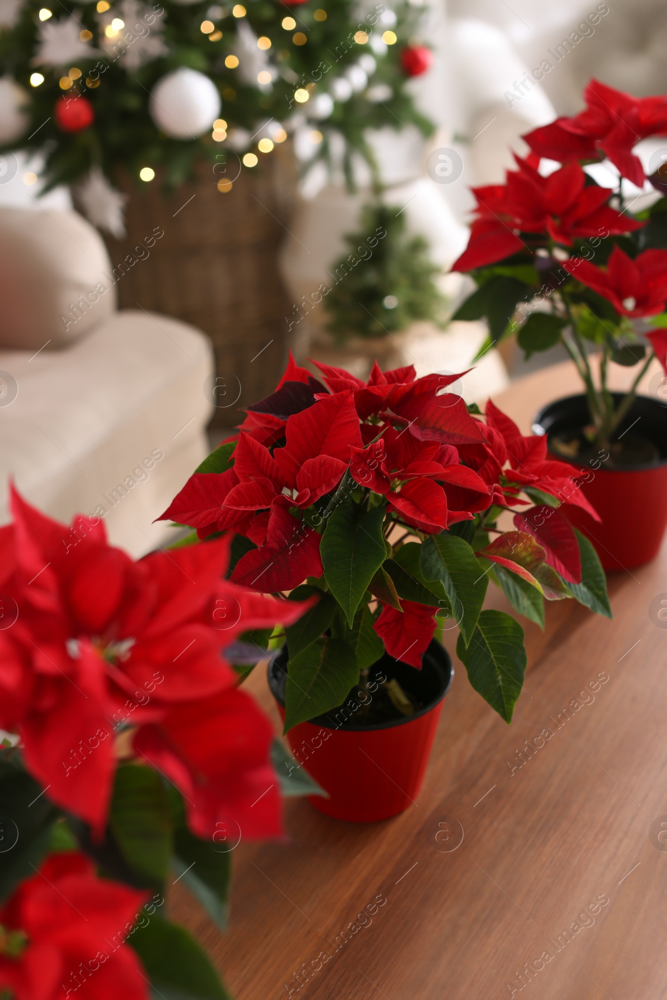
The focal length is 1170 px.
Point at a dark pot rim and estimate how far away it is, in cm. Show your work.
Location: (326, 723)
Opposite edges: (276, 699), (452, 679)
Size in the image = sqrt((452 - 276)**2 + (699 - 679)**2) = 177 px
True size ~ 11.8 cm
Depth = focal length * true size / size in the image = 1170 * 11.8 / 177 = 78.0 cm
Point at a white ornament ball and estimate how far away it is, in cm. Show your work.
Location: (185, 104)
Opposite edges: (158, 127), (211, 80)
Size in the image = sqrt((211 - 158)**2 + (127 - 80)**2) = 71 px
True size ~ 10.9 cm
Depth = focal length * true size / size in the image = 1170 * 10.9 / 71 = 179.6 cm
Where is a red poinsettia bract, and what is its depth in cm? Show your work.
Location: (538, 212)
Opposite edges: (472, 228), (610, 196)
Size in the image = sqrt((610 - 472)**2 + (228 - 196)**2) = 142 px
True size ~ 10.9 cm
Depth = focal length * true size / size in the image = 1170 * 10.9 / 142 = 89.8 cm
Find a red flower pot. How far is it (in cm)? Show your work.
Location: (372, 748)
Opposite edges: (312, 804), (450, 660)
Size in the image = sqrt((450 - 312)**2 + (804 - 660)**2) = 199 px
True size ~ 13.0 cm
Depth = focal length * true size / size in the image = 1170 * 13.0 / 199 = 76.4 cm
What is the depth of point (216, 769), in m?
0.51
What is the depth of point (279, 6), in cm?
199.2
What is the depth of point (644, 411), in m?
1.05
